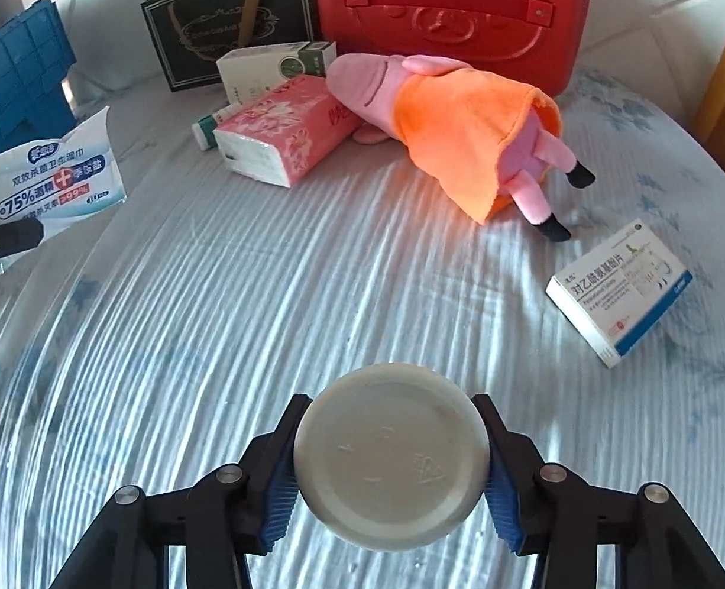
Next, the distance between point 239,18 and the white round bottle @ 390,418. Round it. Write numbers in words.
=> Twenty inches.
What distance separates the round table @ 339,288 from the medicine box @ 621,291? Round it. Write numbers in words.
=> Eight inches.
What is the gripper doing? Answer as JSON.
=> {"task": "holding a white round container over the table"}
What depth would a depth sensor at the camera report for the medicine box @ 621,291? Round it. Write numbers in words.
=> Eight inches.
Is the round table @ 339,288 or is point 495,445 the farther one from the camera?
=> The round table @ 339,288.
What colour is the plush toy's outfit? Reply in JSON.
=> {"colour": "orange"}
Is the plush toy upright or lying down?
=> Lying down
